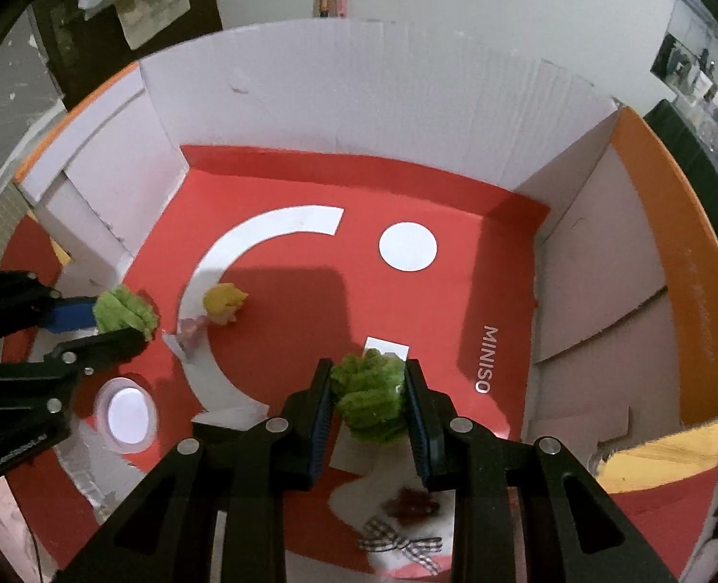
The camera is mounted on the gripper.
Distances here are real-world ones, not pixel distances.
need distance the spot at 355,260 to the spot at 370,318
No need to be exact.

33 millimeters.

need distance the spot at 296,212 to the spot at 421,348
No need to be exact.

105 millimeters.

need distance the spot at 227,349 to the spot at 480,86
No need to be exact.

171 millimeters.

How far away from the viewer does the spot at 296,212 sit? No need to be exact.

169 millimeters.

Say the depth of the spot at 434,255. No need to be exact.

154 millimeters.

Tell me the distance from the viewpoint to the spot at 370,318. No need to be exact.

142 millimeters.

